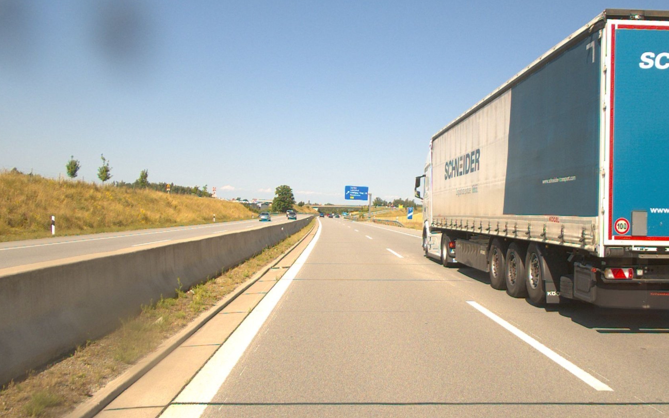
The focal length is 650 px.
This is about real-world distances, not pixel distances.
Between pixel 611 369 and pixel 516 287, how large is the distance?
5.84m

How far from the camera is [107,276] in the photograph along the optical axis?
8317 millimetres

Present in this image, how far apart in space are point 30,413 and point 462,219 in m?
13.2

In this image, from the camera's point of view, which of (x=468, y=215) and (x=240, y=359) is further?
(x=468, y=215)

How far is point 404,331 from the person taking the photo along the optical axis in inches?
330

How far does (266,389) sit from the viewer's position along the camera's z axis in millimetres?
5716

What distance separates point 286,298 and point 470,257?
19.7ft

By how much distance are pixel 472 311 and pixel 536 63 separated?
4094mm

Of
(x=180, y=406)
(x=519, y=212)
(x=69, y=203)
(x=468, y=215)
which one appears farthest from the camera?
(x=69, y=203)

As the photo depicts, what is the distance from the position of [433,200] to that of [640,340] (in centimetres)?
1436

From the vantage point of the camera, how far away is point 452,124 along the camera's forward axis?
18.3 m

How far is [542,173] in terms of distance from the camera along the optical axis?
10.5 m

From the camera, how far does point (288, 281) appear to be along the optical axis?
579 inches

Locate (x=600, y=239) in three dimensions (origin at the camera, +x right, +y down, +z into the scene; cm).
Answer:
(339, 37, 813)

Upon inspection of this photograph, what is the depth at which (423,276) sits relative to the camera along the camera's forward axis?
16120 millimetres

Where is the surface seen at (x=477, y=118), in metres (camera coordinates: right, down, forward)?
(3.40, -2.05, 15.21)

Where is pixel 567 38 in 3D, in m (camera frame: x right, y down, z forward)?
(3.41, -2.38, 9.35)

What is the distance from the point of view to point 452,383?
5.84 meters

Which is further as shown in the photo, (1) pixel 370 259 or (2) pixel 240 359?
(1) pixel 370 259

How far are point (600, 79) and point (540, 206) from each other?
2803 mm

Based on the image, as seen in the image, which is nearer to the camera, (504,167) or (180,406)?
(180,406)

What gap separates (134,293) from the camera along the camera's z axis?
9182 millimetres

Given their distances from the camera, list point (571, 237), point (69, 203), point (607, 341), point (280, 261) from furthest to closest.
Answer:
point (69, 203), point (280, 261), point (571, 237), point (607, 341)
